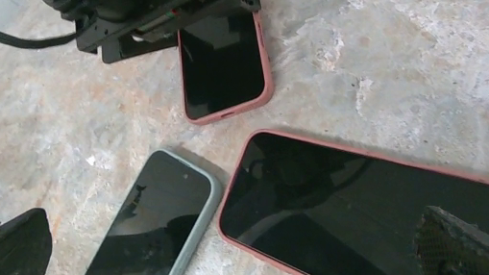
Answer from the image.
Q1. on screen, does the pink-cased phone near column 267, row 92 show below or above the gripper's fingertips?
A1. above

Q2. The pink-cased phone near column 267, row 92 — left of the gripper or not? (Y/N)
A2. N

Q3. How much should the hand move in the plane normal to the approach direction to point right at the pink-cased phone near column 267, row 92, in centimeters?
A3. right by 2.5 cm; down by 4.3 cm

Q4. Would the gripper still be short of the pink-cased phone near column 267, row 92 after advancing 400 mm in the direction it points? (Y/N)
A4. N

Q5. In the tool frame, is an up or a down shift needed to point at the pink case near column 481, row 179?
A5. down

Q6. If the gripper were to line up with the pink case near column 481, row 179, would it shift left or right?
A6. right

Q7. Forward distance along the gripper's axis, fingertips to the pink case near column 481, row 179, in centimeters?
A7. ~7.1 cm

